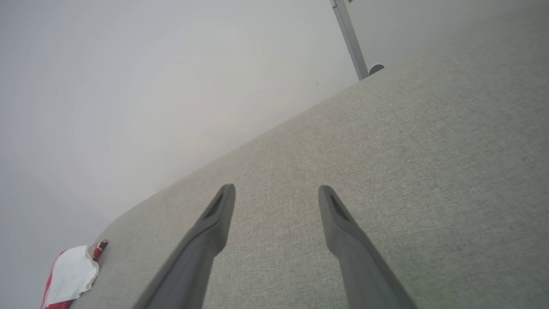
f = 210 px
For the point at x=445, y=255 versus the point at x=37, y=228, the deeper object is the point at x=37, y=228.
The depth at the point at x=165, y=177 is 76cm.
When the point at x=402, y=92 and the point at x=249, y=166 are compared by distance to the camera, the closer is the point at x=402, y=92.
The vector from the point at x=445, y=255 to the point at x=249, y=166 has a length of 26cm.
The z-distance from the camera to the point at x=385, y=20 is 55cm.
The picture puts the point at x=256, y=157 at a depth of 35cm.
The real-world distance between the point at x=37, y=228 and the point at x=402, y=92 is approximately 128cm.
